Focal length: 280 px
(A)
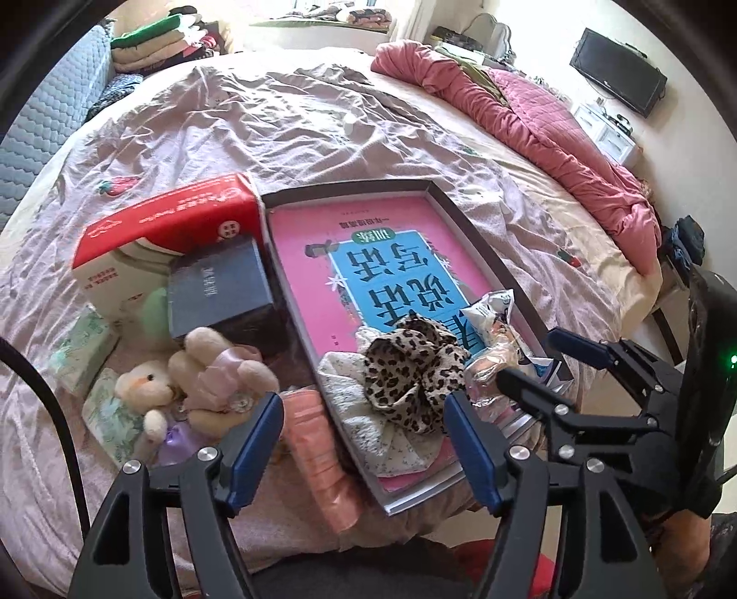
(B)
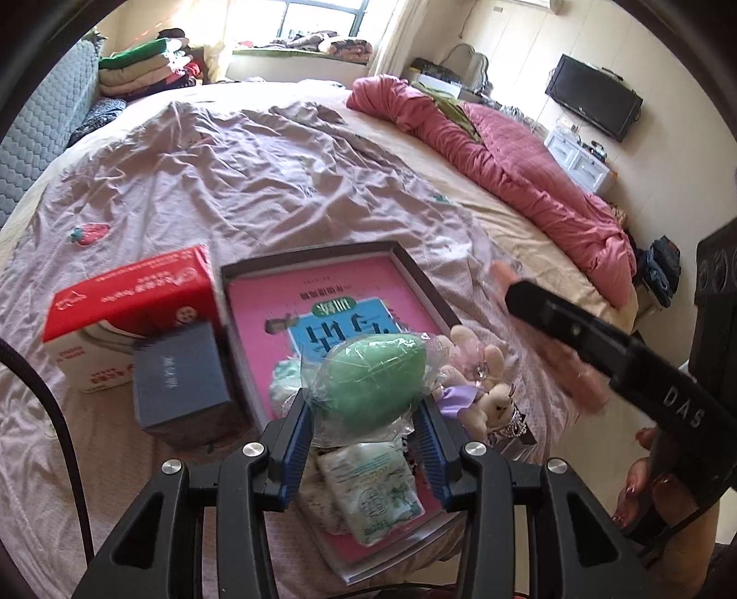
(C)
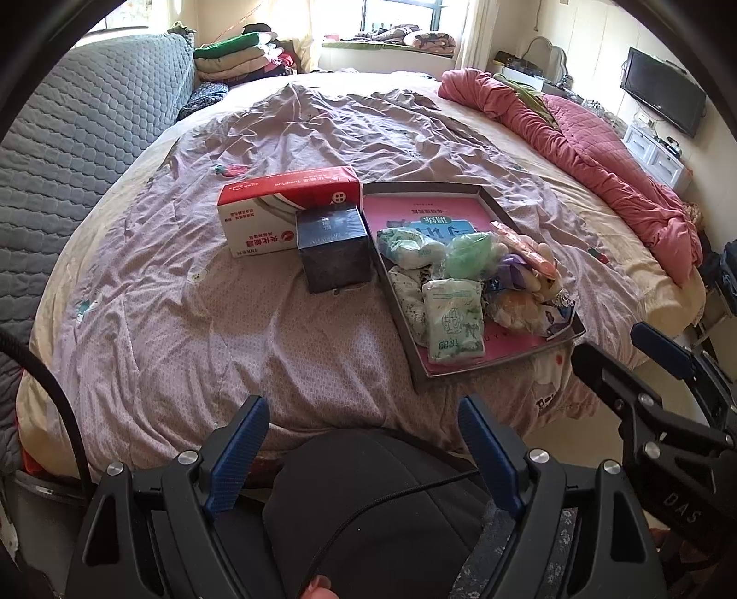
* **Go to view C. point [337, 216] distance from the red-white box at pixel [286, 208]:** 7 centimeters
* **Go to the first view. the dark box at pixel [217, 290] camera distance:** 17 centimeters
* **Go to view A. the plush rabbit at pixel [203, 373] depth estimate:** 15 centimeters
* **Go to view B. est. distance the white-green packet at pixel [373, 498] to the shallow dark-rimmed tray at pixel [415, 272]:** 26 centimeters
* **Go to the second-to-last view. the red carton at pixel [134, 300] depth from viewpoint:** 16 centimeters
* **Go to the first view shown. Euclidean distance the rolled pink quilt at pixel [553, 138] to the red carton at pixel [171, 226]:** 91 centimeters
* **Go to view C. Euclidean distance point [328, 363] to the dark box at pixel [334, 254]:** 11 centimeters
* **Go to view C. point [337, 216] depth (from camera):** 30 centimeters
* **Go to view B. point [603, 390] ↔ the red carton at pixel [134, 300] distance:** 30 centimeters
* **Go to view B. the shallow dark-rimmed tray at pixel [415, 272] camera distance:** 34 centimeters
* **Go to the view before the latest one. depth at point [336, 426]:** 11 centimeters
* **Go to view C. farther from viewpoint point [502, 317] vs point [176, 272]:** point [176, 272]
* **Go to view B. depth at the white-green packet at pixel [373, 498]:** 16 centimeters
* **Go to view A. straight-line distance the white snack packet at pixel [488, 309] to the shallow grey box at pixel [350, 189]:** 20 centimeters
